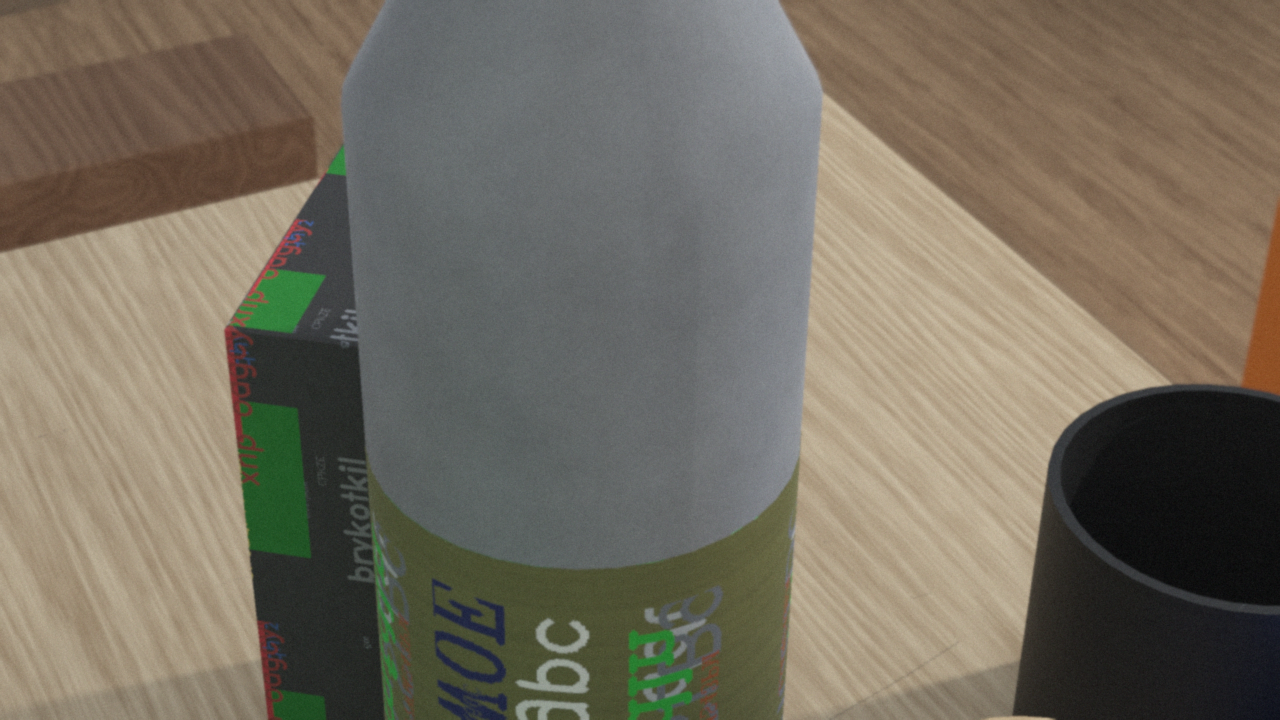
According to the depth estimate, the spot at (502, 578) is 43 centimeters from the camera.
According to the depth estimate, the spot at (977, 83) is 284 centimeters from the camera.
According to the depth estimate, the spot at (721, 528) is 43 centimeters from the camera.
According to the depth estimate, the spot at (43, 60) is 286 centimeters from the camera.
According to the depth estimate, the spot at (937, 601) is 65 centimeters from the camera.
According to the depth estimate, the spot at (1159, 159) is 269 centimeters from the camera.
